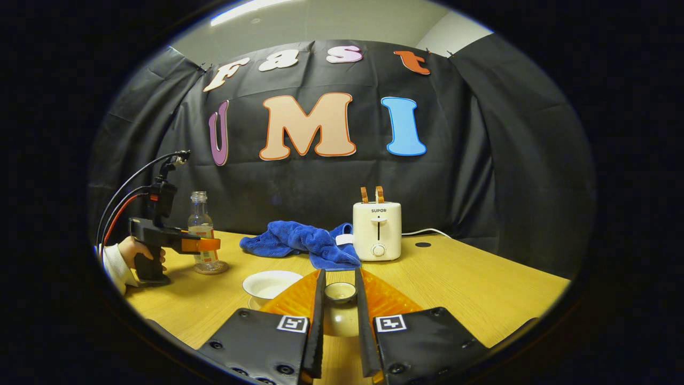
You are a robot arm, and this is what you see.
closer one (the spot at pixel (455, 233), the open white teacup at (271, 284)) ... The open white teacup at (271, 284).
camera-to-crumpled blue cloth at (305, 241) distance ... 0.433 meters.
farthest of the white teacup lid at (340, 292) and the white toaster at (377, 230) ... The white toaster.
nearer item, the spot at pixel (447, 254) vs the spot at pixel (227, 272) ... The spot at pixel (227, 272).
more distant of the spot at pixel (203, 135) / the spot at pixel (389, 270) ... The spot at pixel (203, 135).
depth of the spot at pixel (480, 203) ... 0.555 meters.
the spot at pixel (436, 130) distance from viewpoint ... 0.609 meters.
